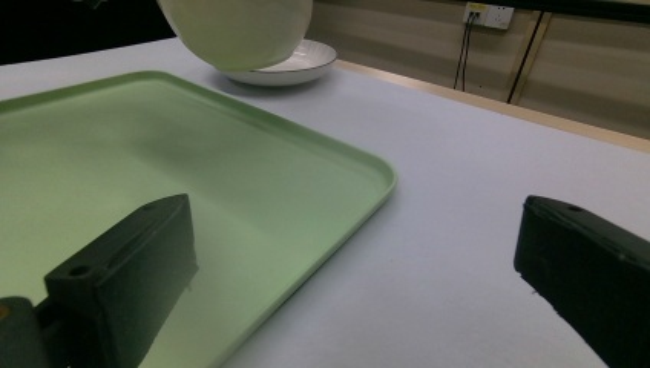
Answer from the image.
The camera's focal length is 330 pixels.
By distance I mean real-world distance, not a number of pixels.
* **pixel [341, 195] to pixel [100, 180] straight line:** 0.185 metres
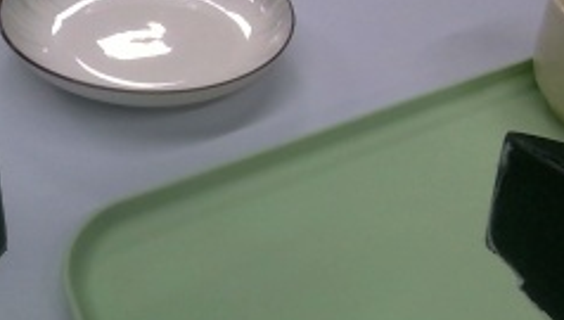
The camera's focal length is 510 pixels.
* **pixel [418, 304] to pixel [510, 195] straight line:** 0.142 metres
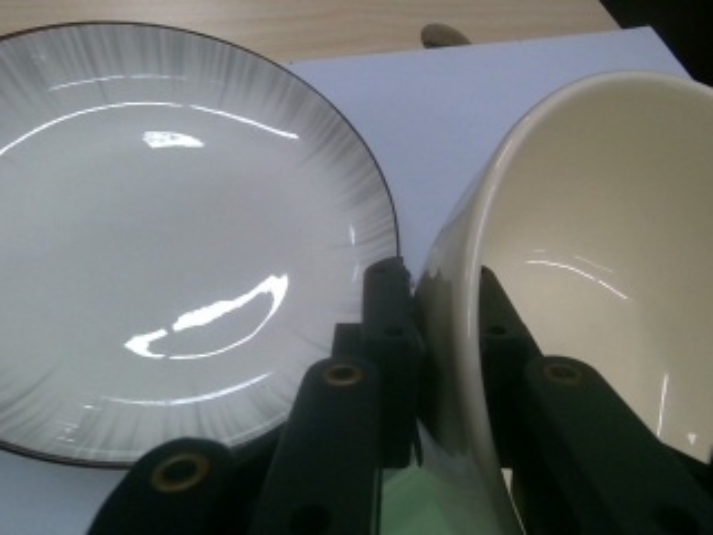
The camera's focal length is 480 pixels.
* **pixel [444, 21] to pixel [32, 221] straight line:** 0.325 metres
